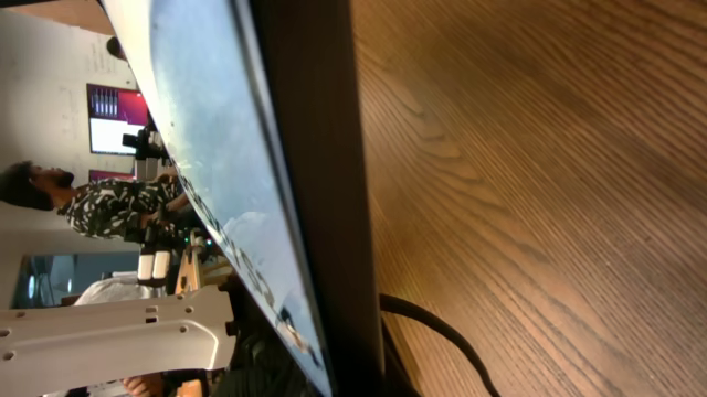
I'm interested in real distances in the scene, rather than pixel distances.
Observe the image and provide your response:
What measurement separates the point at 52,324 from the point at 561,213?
0.382 m

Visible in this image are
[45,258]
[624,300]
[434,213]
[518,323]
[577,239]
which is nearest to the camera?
[624,300]

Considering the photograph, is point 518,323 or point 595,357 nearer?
point 595,357

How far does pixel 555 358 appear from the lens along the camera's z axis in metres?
0.245

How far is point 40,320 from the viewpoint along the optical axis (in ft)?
0.879

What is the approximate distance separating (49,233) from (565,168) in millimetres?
4062

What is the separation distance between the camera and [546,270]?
9.95 inches

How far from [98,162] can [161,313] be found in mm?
3250

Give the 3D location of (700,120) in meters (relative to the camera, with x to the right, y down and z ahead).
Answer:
(0.184, -0.040, 0.186)

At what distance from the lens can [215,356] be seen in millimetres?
322

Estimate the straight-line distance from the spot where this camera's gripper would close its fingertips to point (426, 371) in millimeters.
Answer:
299

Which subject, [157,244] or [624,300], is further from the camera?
[157,244]

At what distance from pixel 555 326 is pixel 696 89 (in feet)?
0.536

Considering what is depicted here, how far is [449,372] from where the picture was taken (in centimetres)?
32.6

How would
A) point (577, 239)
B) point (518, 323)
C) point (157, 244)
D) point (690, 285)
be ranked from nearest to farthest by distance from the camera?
point (690, 285), point (577, 239), point (518, 323), point (157, 244)

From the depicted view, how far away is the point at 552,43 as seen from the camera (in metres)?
0.254

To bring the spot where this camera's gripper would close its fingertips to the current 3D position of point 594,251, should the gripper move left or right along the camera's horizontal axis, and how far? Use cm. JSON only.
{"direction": "right", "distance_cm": 15.7}

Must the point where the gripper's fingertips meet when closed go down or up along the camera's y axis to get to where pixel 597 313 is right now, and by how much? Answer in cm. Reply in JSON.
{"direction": "down", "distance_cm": 3.9}

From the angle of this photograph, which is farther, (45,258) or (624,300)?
(45,258)

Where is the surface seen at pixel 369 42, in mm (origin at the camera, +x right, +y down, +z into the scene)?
(25, -199, 459)

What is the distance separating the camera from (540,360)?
254 mm

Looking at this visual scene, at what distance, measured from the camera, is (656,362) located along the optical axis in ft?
0.650

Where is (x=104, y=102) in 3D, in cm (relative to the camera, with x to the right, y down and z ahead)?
(-178.9, -69.4, 258.1)

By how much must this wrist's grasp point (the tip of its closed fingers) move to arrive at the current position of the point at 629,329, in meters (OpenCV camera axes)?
(0.165, 0.043, 0.115)

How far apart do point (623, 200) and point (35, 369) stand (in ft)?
1.353

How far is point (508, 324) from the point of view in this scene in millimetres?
277

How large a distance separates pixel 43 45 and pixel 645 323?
12.191 feet
